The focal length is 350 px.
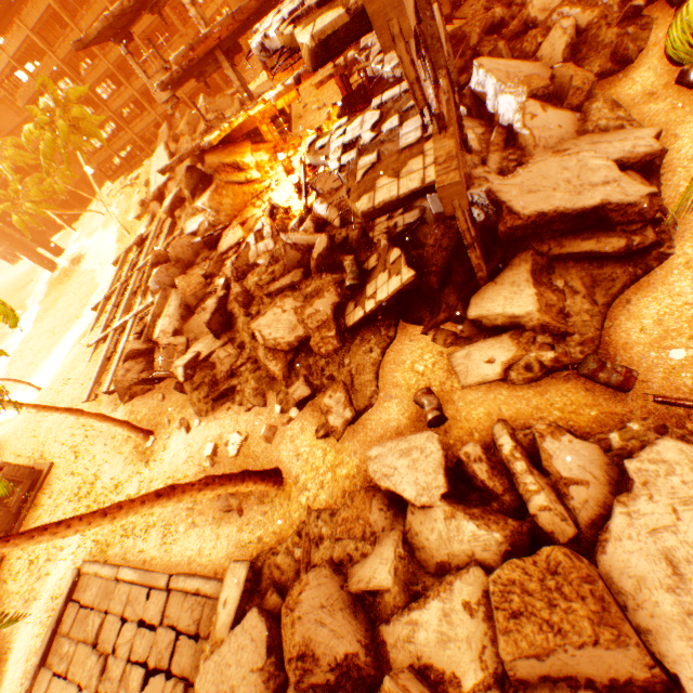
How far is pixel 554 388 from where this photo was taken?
7.80m

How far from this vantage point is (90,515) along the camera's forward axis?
7.14 m

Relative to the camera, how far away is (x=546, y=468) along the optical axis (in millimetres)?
6500

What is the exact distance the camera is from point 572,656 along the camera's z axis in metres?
4.21

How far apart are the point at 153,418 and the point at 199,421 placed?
4.25 metres

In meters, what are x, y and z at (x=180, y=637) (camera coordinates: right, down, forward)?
(-4.31, 7.54, 8.98)

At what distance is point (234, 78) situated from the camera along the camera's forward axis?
18.4 m

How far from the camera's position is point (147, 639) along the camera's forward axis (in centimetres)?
945

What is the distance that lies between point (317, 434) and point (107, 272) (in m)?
43.0

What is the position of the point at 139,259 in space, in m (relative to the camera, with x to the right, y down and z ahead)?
(-16.03, -6.74, 26.78)

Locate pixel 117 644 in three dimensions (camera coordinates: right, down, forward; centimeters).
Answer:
(-651, 848, 985)

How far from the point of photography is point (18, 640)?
1277cm

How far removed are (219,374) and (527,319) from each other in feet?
34.1

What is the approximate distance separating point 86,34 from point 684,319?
25538mm

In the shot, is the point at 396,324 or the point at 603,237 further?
the point at 396,324

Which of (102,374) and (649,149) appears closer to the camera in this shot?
(649,149)

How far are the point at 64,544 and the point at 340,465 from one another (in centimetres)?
1399

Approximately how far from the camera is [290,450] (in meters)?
10.1

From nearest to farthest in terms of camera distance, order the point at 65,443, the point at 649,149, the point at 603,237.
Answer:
the point at 603,237, the point at 649,149, the point at 65,443

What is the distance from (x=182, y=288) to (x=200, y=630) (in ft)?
44.1

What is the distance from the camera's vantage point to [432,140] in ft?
24.5

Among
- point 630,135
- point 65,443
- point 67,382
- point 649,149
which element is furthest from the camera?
point 67,382

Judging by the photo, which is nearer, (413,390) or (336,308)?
(413,390)
